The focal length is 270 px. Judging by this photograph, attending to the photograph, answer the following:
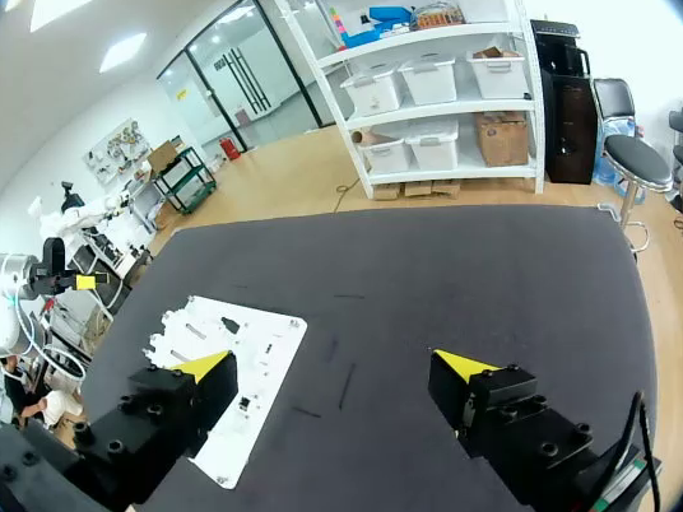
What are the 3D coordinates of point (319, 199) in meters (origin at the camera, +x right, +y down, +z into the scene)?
(-0.160, -0.408, 1.910)

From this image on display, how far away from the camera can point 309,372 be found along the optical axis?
0.30 meters

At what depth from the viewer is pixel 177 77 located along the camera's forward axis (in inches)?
105.01

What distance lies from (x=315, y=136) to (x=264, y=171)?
2.363ft

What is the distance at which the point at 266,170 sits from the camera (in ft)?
9.06

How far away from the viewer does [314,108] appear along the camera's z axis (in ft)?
9.29

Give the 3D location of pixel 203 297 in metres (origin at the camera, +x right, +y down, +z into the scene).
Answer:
(-0.281, 0.083, 0.494)

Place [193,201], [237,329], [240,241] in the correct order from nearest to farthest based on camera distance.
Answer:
[237,329], [240,241], [193,201]

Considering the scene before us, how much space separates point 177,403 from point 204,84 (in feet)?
13.17

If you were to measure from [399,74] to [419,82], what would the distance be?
0.14 metres

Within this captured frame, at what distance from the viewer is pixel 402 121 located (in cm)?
138.9

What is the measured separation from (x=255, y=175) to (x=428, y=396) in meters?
2.97

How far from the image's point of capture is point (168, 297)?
1.829ft

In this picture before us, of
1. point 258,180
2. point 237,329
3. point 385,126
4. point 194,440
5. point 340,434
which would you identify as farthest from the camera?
point 258,180

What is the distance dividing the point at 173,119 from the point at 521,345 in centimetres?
451.6

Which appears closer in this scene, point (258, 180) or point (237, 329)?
point (237, 329)

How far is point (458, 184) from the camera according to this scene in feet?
4.61

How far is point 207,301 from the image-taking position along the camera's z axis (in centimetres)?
47.0

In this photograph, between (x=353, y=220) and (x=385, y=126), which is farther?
(x=385, y=126)

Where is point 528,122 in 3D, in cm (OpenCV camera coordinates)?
(94.0, -68.3, 100.0)

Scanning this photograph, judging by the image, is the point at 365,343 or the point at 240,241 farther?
the point at 240,241

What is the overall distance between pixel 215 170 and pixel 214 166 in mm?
98

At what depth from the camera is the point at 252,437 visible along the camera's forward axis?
256 mm
